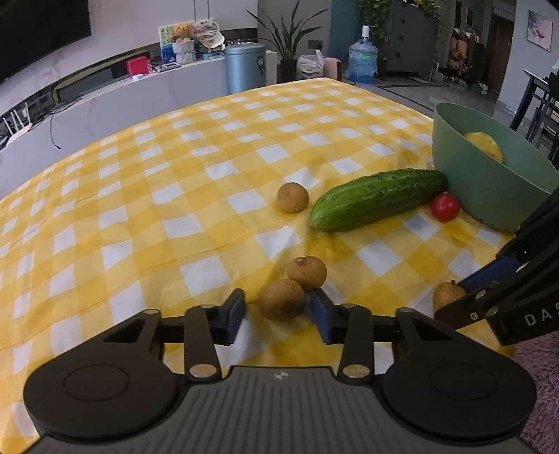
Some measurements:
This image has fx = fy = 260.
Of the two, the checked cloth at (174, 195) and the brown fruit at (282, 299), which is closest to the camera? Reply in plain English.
That would be the brown fruit.
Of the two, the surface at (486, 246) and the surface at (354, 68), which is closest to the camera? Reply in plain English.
That would be the surface at (486, 246).
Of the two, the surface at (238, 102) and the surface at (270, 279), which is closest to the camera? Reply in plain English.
That would be the surface at (270, 279).
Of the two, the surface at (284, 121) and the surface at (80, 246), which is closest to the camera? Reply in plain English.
That would be the surface at (80, 246).
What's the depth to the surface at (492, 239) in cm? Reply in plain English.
The surface at (492, 239) sits about 20.2 cm away.
